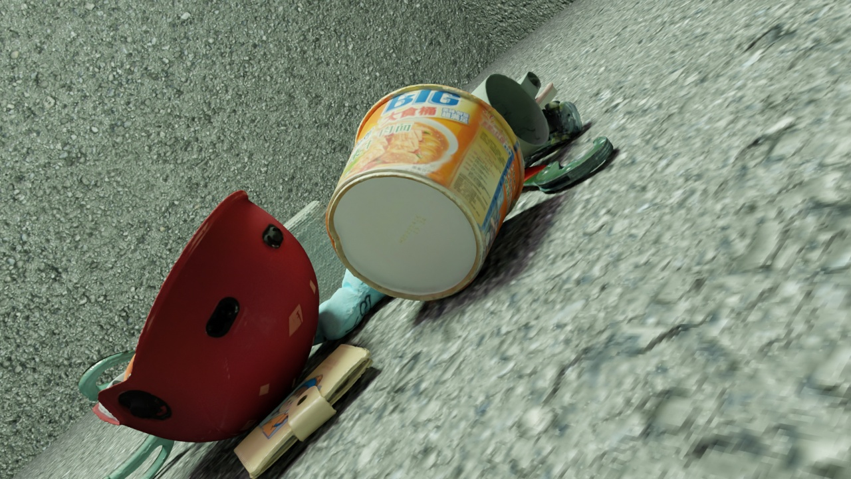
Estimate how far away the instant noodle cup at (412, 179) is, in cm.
48.4
